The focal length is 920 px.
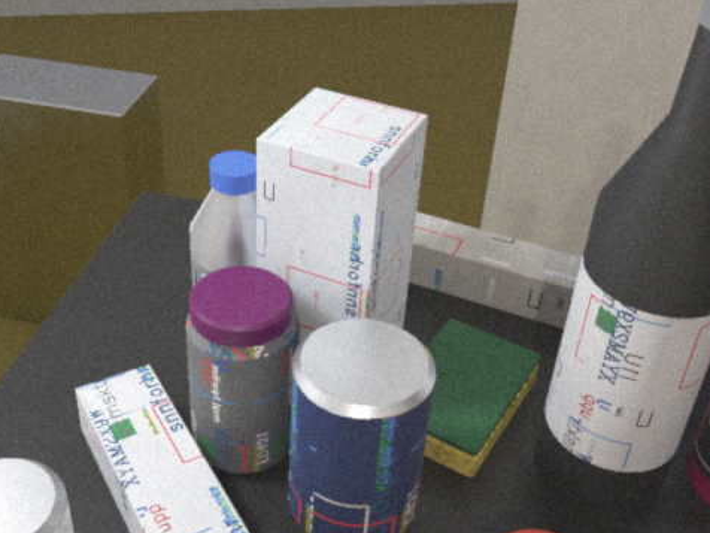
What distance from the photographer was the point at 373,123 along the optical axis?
0.506 meters

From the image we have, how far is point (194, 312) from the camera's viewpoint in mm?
489

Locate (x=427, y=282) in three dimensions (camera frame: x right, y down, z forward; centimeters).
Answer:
(5.5, 1.2, 70.2)

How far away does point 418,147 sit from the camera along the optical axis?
1.702 feet

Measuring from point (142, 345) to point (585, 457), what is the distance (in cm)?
30.2

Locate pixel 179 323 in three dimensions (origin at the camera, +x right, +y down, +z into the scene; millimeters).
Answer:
(-126, 41, 654)

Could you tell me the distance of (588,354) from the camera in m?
0.489

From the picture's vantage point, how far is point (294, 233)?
20.10 inches

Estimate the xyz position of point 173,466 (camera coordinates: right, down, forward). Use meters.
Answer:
(-0.099, 0.109, 0.503)

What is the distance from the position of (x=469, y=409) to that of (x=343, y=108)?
20.0 centimetres

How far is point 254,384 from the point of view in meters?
0.501

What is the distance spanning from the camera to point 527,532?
1.509 feet

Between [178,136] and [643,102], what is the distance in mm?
1453

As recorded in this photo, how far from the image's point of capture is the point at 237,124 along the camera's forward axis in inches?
112.71

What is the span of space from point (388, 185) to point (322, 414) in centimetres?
12.5

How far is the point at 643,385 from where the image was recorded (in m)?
0.479
